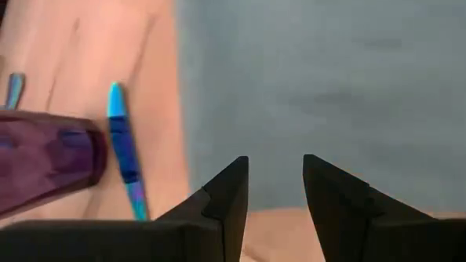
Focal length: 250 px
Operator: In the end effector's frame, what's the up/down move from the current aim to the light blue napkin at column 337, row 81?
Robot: Roughly 27 mm up.
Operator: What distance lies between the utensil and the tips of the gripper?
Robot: Approximately 144 mm.
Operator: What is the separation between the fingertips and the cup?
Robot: 158 mm in a straight line.
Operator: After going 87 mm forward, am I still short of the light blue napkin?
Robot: No.
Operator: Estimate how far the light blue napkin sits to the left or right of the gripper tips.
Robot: 39 mm right, more or less.
